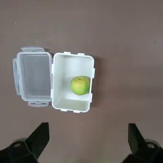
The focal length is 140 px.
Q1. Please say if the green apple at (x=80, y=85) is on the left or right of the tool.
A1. left

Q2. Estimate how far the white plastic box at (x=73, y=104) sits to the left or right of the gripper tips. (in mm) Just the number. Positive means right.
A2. -97

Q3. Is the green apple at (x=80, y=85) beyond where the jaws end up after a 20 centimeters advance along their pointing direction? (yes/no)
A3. yes

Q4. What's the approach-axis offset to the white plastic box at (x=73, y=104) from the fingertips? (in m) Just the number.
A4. 0.411

